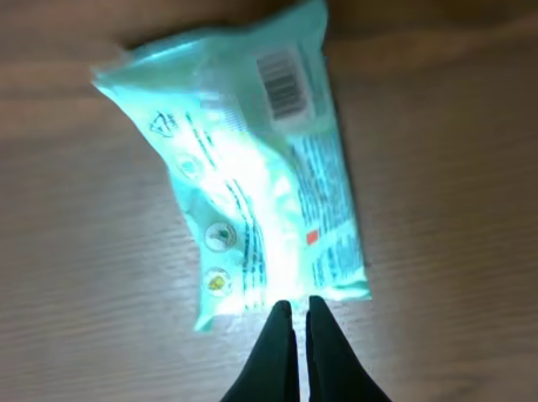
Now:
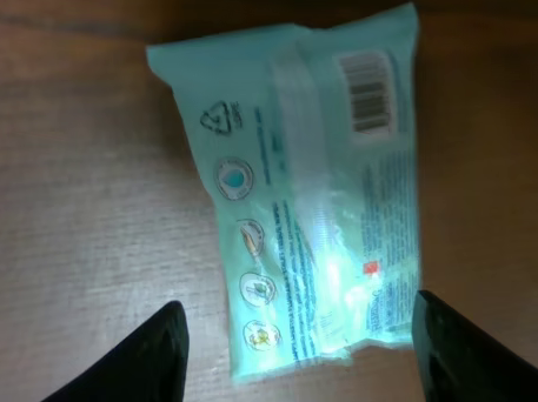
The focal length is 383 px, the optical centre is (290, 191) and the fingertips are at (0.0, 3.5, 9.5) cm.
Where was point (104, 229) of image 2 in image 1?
[137, 237]
